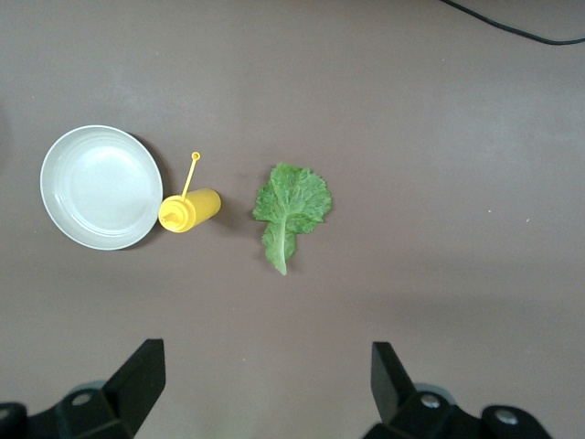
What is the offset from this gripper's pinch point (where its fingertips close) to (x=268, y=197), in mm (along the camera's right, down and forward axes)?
(-32, -98, 405)

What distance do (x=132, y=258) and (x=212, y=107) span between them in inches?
11.37

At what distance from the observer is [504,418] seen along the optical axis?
3.73 inches

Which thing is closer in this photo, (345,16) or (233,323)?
(345,16)

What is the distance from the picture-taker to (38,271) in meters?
0.613

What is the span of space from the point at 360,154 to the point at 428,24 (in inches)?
8.55

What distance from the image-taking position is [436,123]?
555 millimetres

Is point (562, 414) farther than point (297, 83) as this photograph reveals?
Yes

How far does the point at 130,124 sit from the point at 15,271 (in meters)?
0.334

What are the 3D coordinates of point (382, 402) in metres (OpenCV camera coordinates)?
(0.032, 0.067, 0.130)

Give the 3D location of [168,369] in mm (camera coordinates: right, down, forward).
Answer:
(-229, 270, 638)

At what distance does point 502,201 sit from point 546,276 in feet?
0.502

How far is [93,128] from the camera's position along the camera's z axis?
549 mm

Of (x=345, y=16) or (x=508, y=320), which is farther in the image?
(x=508, y=320)

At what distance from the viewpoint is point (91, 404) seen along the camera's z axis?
0.341ft

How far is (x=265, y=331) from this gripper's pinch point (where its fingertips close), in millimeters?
478

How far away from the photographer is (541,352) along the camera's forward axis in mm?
614

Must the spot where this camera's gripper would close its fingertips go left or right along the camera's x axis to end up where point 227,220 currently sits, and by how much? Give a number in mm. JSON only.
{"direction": "left", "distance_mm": 102}

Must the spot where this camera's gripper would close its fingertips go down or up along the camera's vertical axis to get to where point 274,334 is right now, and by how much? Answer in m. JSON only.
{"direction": "down", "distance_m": 0.139}

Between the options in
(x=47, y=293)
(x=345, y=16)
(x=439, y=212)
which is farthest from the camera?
(x=47, y=293)

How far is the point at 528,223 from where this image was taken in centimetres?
57.7

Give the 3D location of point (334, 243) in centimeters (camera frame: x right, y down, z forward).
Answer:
(6.5, 3.8, 59.2)

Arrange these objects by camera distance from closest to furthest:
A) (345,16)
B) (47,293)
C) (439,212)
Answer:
(345,16), (439,212), (47,293)

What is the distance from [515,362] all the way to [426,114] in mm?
459

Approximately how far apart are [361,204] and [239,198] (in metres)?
0.200

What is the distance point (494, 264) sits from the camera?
1.935ft

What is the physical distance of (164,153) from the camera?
574mm
